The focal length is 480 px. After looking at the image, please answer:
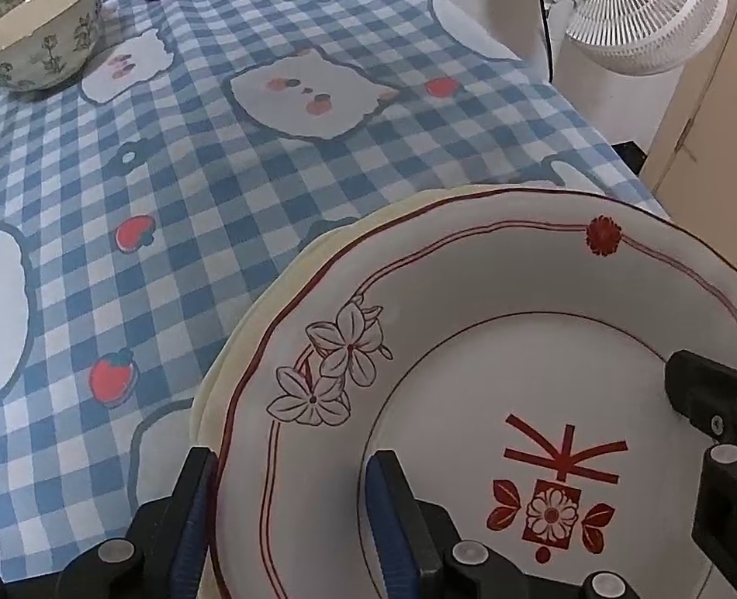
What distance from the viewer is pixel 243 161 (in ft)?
0.77

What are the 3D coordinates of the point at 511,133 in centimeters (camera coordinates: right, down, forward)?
(8.0, -9.0, 24.2)

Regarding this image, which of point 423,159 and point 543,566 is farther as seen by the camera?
point 423,159

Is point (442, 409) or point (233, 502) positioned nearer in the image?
point (233, 502)

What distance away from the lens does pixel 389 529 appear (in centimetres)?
9.2

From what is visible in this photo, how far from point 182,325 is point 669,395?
0.19 meters

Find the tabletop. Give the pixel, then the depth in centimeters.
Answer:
(207, 169), 23.4 centimeters

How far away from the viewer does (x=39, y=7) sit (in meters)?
0.28

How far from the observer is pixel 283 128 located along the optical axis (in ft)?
0.81

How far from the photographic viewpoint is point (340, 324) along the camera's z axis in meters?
0.13

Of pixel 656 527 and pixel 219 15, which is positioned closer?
pixel 656 527

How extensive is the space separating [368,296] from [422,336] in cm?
2.2

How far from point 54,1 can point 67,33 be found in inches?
3.70

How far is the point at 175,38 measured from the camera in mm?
309

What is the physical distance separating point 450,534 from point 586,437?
0.223 ft

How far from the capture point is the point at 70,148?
10.12 inches

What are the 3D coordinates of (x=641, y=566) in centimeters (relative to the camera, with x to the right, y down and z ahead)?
(8.7, 7.7, 11.1)

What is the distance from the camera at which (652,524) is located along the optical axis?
0.12 m
